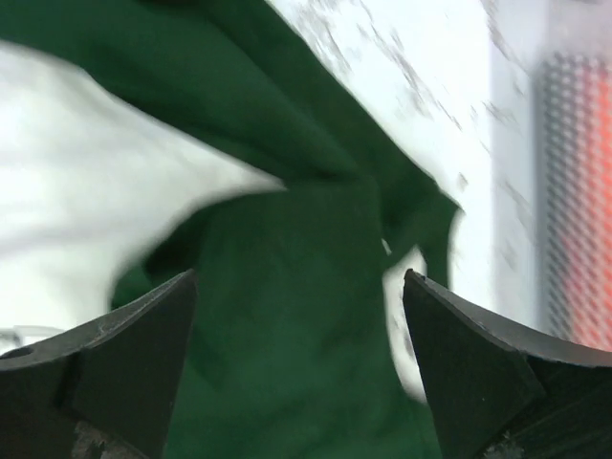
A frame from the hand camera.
further back: the spot at pixel column 185, row 320 or the spot at pixel column 74, row 337: The spot at pixel column 185, row 320
the spot at pixel column 100, row 334 depth estimate: 87 millimeters
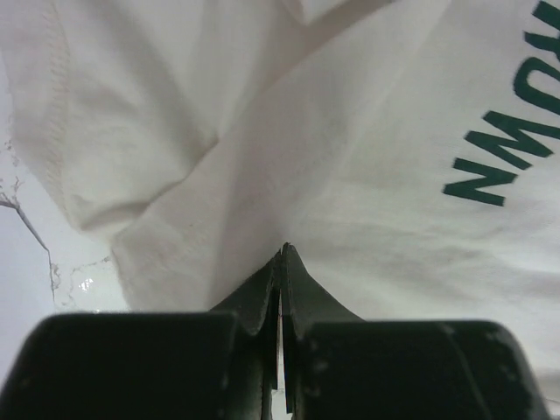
further back: the spot at pixel column 377, row 383 or the spot at pixel column 169, row 63: The spot at pixel column 169, row 63
the spot at pixel column 261, row 95 depth estimate: 126 millimeters
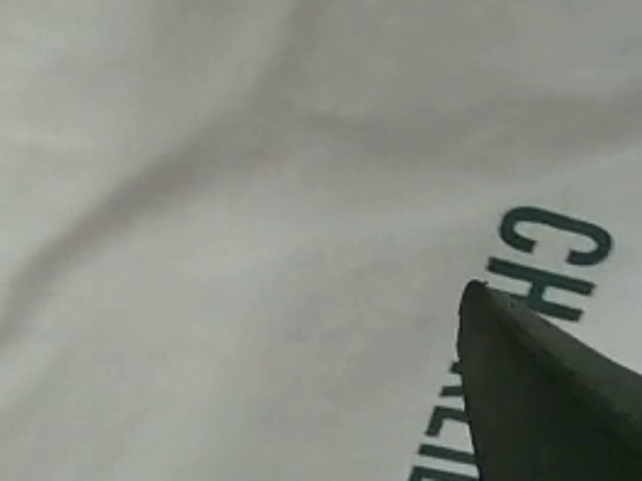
the spot at pixel column 373, row 163 depth estimate: 259 millimeters
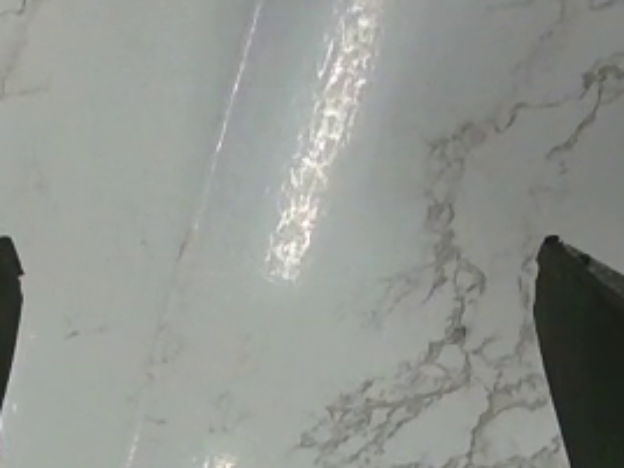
the spot at pixel column 278, row 22 depth estimate: 218 millimeters
